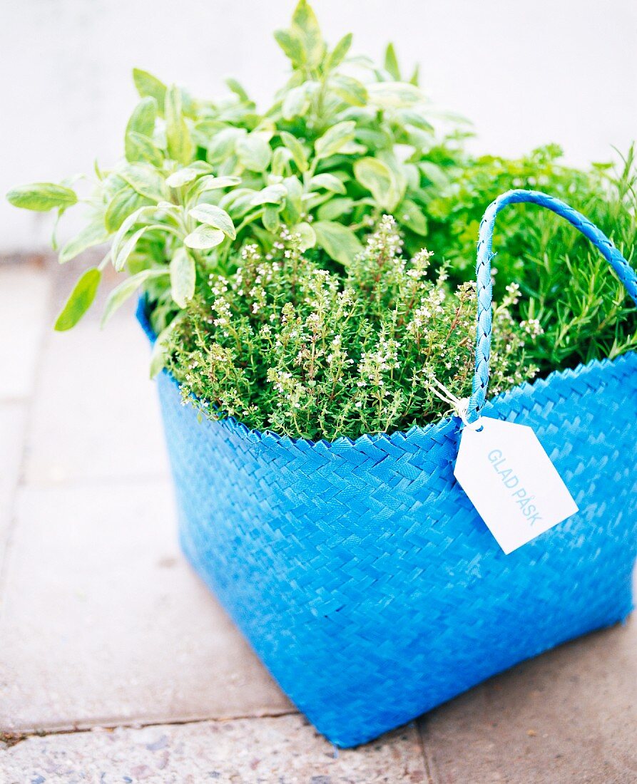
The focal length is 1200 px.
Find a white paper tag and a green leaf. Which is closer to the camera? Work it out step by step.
White paper tag: pixel (511, 480), depth ≈ 77.4 cm
Green leaf: pixel (177, 127), depth ≈ 86.5 cm
Depths: 77.4 < 86.5
Answer: white paper tag
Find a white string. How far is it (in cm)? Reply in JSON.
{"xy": [450, 399], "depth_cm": 77.7}
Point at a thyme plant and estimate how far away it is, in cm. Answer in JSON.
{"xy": [338, 341], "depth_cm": 77.1}
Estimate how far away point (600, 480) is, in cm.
86.0
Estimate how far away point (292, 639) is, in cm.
87.4
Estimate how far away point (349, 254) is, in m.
0.882
